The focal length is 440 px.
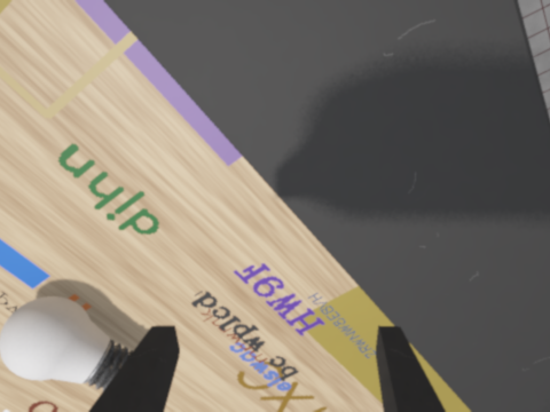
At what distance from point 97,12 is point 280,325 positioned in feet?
0.592

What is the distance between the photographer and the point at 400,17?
0.166 metres

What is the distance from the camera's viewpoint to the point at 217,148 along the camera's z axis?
20.0 centimetres

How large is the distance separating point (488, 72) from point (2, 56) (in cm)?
19.7

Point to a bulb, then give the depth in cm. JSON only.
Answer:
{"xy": [59, 343], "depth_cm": 22.6}

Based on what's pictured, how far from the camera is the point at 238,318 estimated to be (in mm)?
256

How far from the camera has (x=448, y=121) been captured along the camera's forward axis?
0.609ft

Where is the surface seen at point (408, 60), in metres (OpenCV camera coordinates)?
(0.054, -0.059, 0.174)

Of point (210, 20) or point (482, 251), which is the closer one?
point (210, 20)

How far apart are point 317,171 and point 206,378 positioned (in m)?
0.164

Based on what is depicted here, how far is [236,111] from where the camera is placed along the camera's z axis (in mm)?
191

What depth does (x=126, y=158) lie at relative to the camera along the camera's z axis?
20.7 centimetres

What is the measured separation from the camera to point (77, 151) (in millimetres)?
207

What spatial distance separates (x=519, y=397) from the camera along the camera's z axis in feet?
0.915

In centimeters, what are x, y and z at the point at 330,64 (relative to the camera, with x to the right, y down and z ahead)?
(2.3, -5.7, 17.7)

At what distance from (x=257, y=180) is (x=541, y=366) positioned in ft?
0.702
